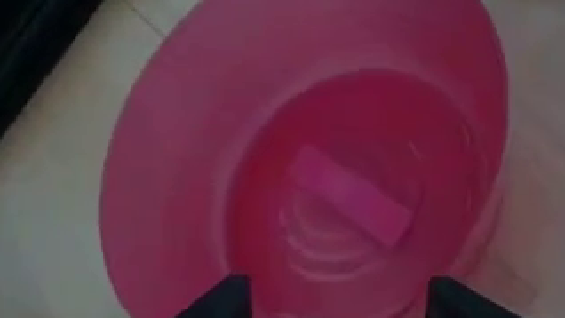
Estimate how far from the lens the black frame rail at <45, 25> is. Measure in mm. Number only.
318
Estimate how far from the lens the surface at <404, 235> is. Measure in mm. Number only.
171
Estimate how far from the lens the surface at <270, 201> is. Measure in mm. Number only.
201
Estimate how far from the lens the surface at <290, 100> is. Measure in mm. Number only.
207
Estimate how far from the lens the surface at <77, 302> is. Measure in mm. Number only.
238
